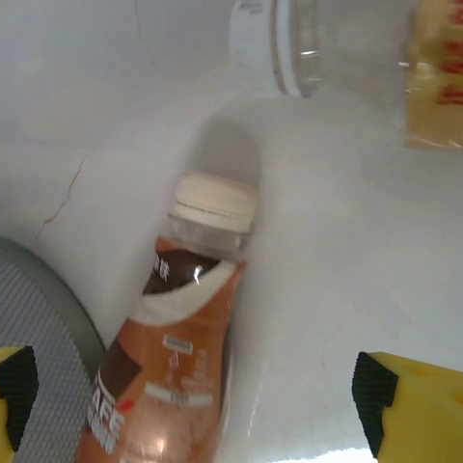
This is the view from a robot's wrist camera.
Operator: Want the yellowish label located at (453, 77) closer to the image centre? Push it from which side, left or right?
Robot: right
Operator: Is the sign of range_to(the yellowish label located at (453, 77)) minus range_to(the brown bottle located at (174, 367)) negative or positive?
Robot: negative
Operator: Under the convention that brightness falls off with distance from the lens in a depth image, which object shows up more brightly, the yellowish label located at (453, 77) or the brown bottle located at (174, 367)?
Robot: the yellowish label
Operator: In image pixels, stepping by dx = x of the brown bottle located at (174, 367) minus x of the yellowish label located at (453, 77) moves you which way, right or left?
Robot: left
